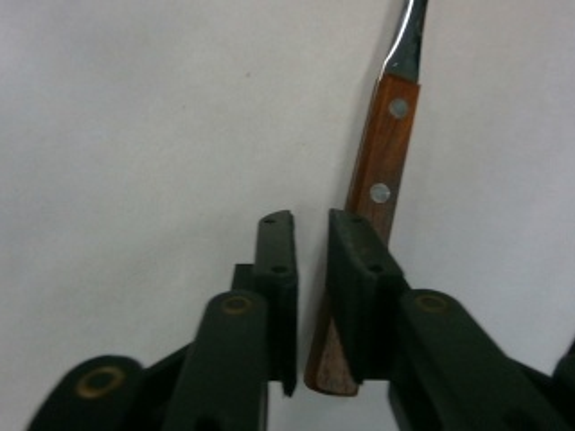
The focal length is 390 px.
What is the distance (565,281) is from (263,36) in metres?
0.13

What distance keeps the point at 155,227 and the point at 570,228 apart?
0.466ft

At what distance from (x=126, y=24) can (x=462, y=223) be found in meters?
0.12

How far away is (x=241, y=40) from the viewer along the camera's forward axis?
0.399 ft

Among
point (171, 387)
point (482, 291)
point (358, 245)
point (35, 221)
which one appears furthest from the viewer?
point (482, 291)

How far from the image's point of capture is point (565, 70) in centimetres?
14.1

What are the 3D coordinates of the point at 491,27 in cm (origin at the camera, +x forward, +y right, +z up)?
(13.6, 7.1, 6.5)

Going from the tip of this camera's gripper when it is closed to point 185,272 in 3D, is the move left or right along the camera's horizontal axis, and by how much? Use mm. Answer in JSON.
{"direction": "left", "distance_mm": 38}

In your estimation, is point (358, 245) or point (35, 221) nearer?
point (358, 245)

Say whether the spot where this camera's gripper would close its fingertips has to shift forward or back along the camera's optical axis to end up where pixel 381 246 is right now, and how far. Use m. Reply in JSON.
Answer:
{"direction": "back", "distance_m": 0.029}

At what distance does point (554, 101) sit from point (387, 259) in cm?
10.8

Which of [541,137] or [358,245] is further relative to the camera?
[541,137]

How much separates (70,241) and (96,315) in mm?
23

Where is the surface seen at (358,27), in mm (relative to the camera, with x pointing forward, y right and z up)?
(128, 23, 62)

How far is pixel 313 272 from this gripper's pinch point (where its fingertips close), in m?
0.02

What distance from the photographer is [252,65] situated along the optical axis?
12.2 centimetres

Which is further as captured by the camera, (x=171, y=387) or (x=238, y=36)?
(x=238, y=36)

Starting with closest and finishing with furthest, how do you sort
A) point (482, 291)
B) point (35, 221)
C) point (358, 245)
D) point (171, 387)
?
point (171, 387) < point (358, 245) < point (35, 221) < point (482, 291)

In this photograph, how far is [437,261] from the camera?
0.13 m

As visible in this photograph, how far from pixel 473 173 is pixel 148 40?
0.11m

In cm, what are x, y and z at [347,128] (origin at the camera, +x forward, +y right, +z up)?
(12.7, 1.9, 2.8)

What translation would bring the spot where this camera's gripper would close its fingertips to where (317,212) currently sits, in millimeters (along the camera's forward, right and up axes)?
(12, 2, 7)

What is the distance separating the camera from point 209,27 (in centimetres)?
12.0

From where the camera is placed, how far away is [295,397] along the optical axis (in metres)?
0.12

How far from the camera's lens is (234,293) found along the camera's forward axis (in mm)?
73

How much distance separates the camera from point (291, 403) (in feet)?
0.40

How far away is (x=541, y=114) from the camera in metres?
0.14
